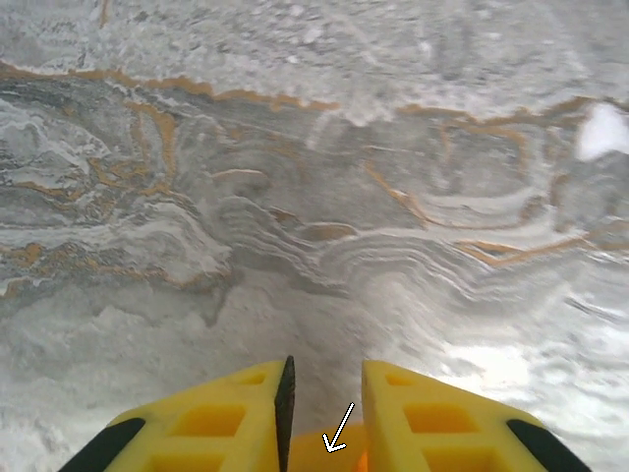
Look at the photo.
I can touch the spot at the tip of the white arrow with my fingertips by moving 0.2 cm right, 3.9 cm down and 0.9 cm forward.
